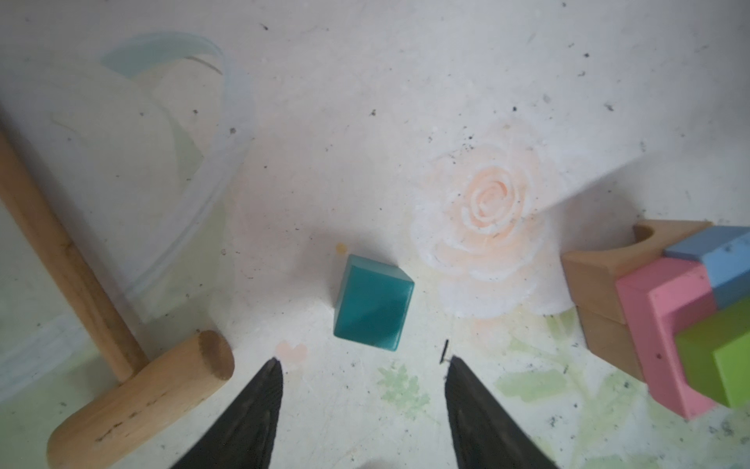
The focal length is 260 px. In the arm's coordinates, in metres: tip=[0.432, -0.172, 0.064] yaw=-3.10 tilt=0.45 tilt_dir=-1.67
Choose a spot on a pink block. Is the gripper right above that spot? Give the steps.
Pink block: pixel (668, 300)
Going straight down, the gripper lands at: (360, 348)
Gap right in the image ≈ 0.130 m
Gap up in the image ≈ 0.020 m
Image right, in the arm's axes = (cos(yaw), sin(yaw)) = (cos(-3.10), sin(-3.10)) = (-0.999, -0.042)
Image up, in the arm's axes = (-sin(yaw), cos(yaw)) = (0.042, -0.999)
Move = gap right × image right + gap up × image up = 0.130 × (-0.999, -0.042) + 0.020 × (0.042, -0.999) = (-0.129, -0.025) m
New position = tip + move = (0.432, -0.172) + (-0.129, -0.025) = (0.303, -0.197) m
Length of the move = √((-0.129)² + (-0.025)²) = 0.131 m
Lined up (within 0.02 m)? 0.131 ≥ 0.02, so no
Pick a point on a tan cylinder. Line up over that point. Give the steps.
Tan cylinder: pixel (113, 425)
Going straight down, the gripper lands at: (360, 348)
Gap right in the image ≈ -0.102 m
Gap up in the image ≈ -0.027 m
Image right, in the arm's axes = (cos(yaw), sin(yaw)) = (cos(-3.10), sin(-3.10)) = (-0.999, -0.042)
Image up, in the arm's axes = (-sin(yaw), cos(yaw)) = (0.042, -0.999)
Move = gap right × image right + gap up × image up = -0.102 × (-0.999, -0.042) + (-0.027) × (0.042, -0.999) = (0.101, 0.031) m
New position = tip + move = (0.432, -0.172) + (0.101, 0.031) = (0.533, -0.141) m
Length of the move = √(0.101² + 0.031²) = 0.106 m
Lined up already (within 0.02 m)? 0.106 ≥ 0.02, so no
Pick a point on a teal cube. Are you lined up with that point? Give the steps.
Teal cube: pixel (376, 290)
Going straight down, the gripper lands at: (360, 348)
Gap right in the image ≈ 0.008 m
Gap up in the image ≈ 0.024 m
Image right, in the arm's axes = (cos(yaw), sin(yaw)) = (cos(-3.10), sin(-3.10)) = (-0.999, -0.042)
Image up, in the arm's axes = (-sin(yaw), cos(yaw)) = (0.042, -0.999)
Move = gap right × image right + gap up × image up = 0.008 × (-0.999, -0.042) + 0.024 × (0.042, -0.999) = (-0.007, -0.024) m
New position = tip + move = (0.432, -0.172) + (-0.007, -0.024) = (0.425, -0.196) m
Length of the move = √((-0.007)² + (-0.024)²) = 0.025 m
Lined up (within 0.02 m)? 0.025 ≥ 0.02, so no
